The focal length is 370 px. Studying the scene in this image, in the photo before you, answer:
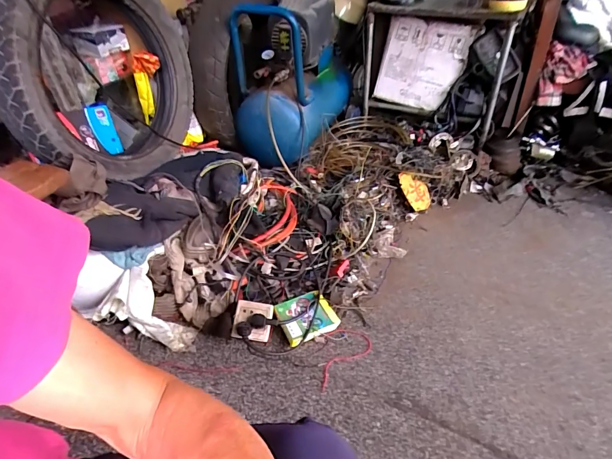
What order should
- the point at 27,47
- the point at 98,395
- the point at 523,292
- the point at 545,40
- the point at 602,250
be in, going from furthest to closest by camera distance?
1. the point at 545,40
2. the point at 602,250
3. the point at 523,292
4. the point at 27,47
5. the point at 98,395

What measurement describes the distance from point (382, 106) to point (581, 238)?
0.862m

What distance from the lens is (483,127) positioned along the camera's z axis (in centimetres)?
138.0

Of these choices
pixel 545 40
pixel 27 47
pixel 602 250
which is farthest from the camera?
pixel 545 40

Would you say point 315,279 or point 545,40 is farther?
point 545,40

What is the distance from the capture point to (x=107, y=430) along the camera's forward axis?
257mm

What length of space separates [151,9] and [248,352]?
99.1 centimetres

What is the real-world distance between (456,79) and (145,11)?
108.5cm

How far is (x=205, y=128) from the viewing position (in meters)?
1.392

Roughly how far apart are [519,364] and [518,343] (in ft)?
0.177

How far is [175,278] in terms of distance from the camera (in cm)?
92.4

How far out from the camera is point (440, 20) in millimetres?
1289

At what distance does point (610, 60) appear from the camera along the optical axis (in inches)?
49.17

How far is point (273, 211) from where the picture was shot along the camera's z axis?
3.914 ft

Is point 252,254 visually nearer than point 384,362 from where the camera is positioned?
No

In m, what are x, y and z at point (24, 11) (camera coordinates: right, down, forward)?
(-0.576, -0.447, 0.762)

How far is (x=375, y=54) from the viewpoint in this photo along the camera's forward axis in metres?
1.663

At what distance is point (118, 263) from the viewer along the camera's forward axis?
34.38 inches

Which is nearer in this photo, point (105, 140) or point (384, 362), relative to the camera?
point (384, 362)

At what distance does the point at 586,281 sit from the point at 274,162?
1021 mm

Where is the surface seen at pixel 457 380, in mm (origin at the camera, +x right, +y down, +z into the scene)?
(319, 318, 783)

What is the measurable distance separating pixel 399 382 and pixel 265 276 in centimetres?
40.5

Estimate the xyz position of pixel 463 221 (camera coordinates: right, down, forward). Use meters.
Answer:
(0.514, -0.027, 1.214)
